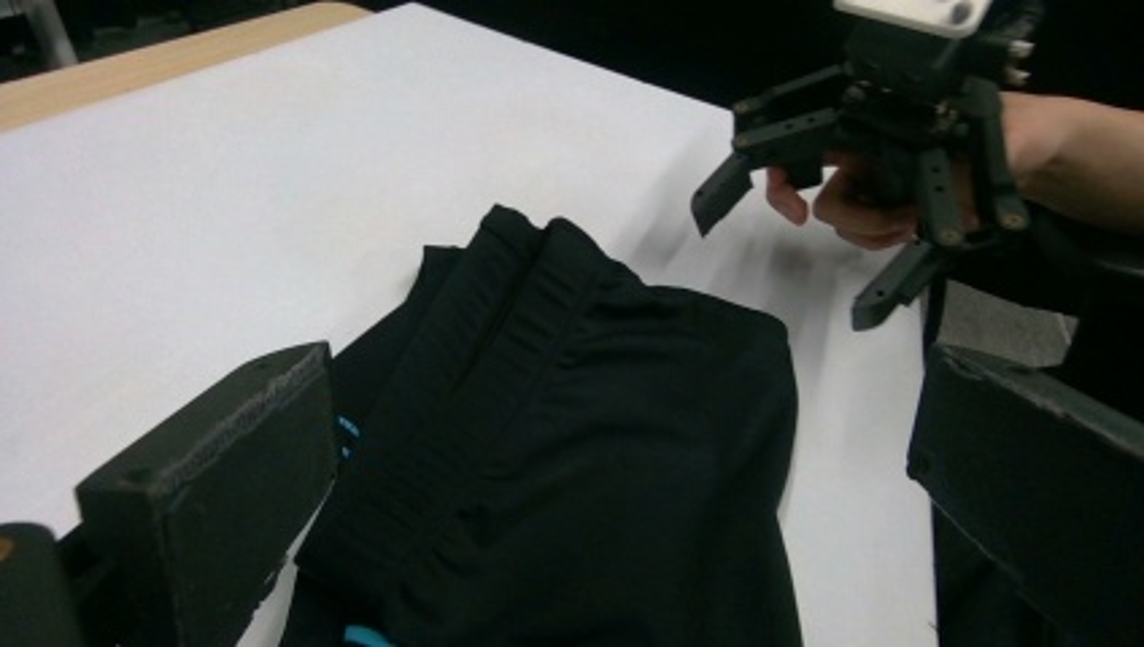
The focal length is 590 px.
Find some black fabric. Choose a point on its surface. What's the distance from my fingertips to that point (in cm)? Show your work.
Where the fingertips would meet: at (622, 362), depth ~ 11.4 cm
Black fabric: at (546, 516), depth ~ 19.7 cm
Forward = object depth - fingertip depth = 19.7 - 11.4 = 8.3 cm
Right of the fingertips ~ -1.8 cm
Down from the fingertips ~ 5.7 cm
Straight-line distance = sqrt(forward**2 + right**2 + down**2) = sqrt(8.3**2 + (-1.8)**2 + 5.7**2) = 10.2 cm
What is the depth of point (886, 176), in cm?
28.3
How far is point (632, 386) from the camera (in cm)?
24.3
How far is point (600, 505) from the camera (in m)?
0.205
